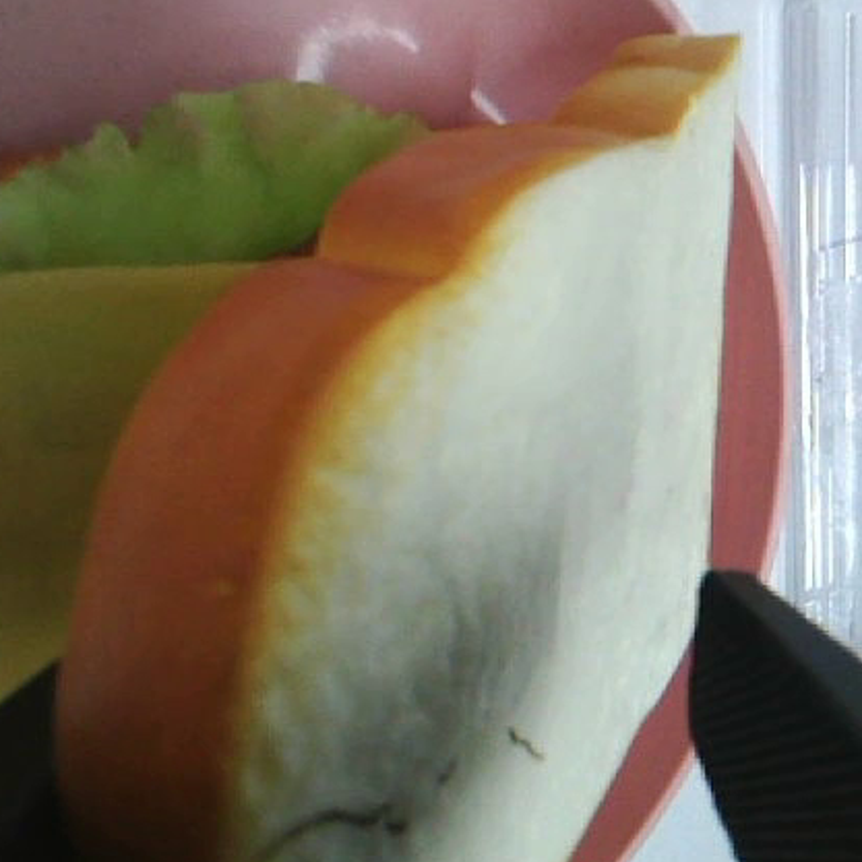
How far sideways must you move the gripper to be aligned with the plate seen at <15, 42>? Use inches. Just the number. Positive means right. -2.4
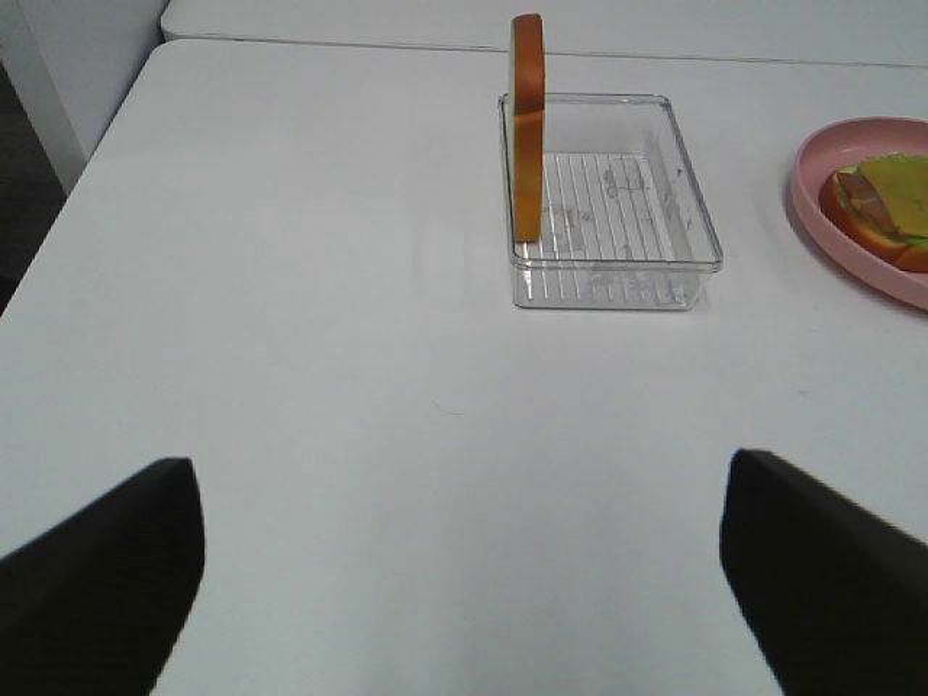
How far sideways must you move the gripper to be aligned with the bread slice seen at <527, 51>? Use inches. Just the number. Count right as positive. 1.8
